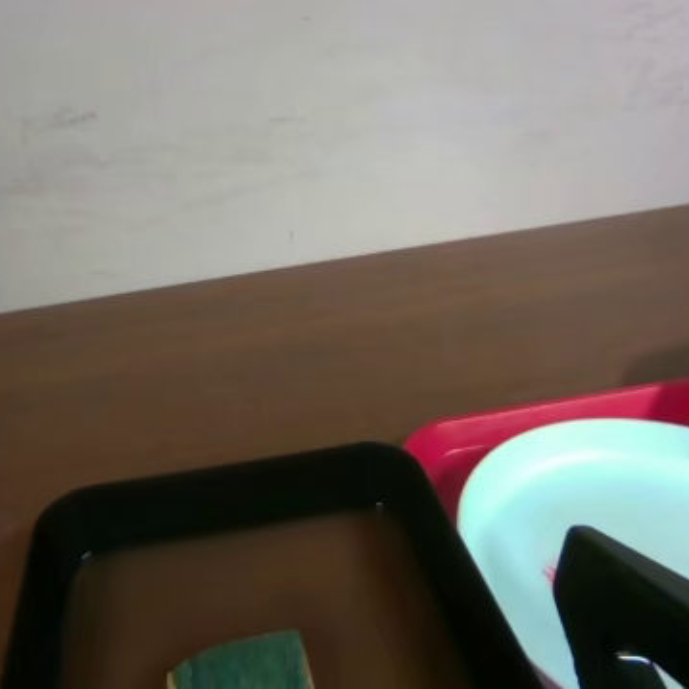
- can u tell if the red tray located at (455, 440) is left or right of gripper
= right
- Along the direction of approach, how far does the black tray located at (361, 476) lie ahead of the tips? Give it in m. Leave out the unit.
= 0.19
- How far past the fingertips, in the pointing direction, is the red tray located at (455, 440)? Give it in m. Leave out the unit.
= 0.24
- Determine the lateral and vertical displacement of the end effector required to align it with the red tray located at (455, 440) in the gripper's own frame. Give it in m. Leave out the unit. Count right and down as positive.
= [0.12, 0.14]
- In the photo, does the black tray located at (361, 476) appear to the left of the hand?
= no
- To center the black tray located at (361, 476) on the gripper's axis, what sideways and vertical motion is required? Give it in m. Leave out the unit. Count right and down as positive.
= [0.06, 0.13]
